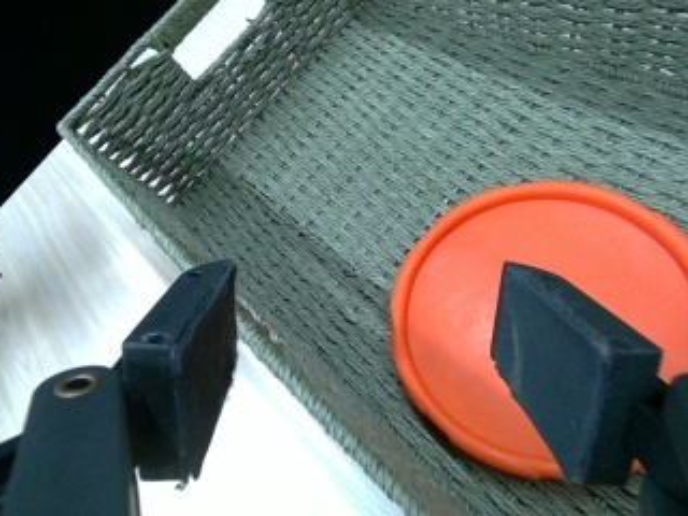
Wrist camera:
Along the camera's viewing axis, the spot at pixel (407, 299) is 10.2 inches out.
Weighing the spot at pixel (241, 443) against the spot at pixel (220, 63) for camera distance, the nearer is the spot at pixel (241, 443).
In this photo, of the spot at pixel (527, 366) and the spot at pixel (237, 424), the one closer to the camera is the spot at pixel (527, 366).
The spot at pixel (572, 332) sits 3.1 inches from the camera.
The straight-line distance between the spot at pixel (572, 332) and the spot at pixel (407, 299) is 7.2 inches.
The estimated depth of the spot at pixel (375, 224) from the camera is 12.3 inches.
